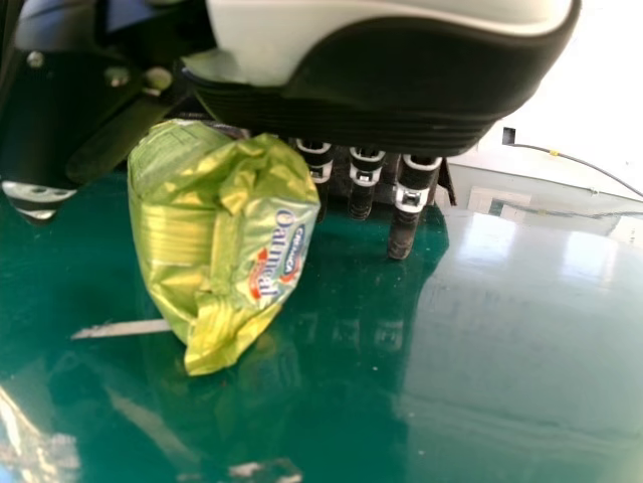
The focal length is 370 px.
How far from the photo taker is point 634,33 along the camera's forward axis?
51.9 centimetres

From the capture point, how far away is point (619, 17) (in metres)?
0.52

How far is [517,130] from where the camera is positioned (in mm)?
647

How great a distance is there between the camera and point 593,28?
1.816 ft

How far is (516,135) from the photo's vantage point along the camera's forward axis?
0.65 metres

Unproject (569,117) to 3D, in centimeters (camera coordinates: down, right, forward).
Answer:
(-19.6, 45.4, 60.7)

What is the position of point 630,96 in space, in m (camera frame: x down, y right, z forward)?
(-0.242, 0.586, 0.552)

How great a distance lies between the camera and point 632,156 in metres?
0.57

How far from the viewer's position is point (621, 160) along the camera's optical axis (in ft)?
1.89

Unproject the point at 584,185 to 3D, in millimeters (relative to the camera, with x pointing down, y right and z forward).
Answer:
(-62, 478, 604)

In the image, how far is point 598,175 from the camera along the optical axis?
592mm

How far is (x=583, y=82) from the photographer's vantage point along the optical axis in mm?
586
